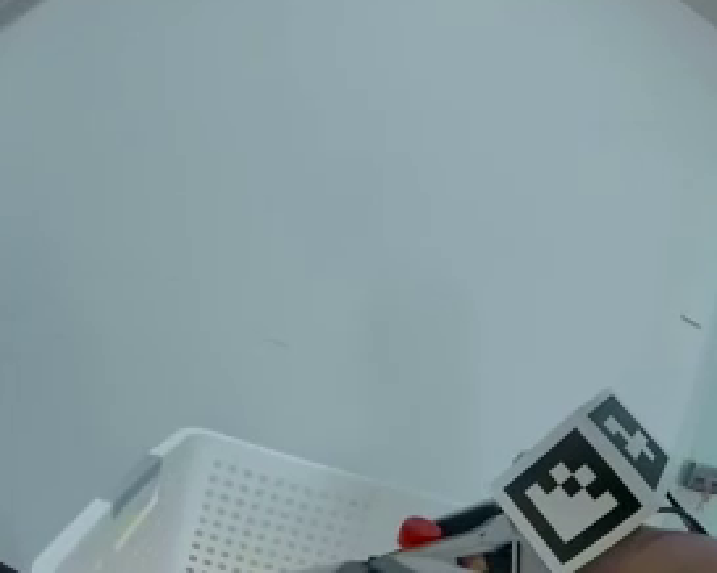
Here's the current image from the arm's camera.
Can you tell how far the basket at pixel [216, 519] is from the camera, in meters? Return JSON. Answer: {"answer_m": 0.350}
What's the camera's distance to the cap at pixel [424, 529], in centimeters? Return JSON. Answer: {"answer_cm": 27.0}
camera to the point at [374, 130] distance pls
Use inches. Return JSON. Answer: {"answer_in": 37.2}
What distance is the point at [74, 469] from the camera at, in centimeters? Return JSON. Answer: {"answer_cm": 83.2}
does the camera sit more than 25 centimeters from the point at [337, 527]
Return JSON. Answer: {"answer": true}
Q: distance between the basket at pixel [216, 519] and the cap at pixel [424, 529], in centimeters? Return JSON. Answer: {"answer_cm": 22.3}
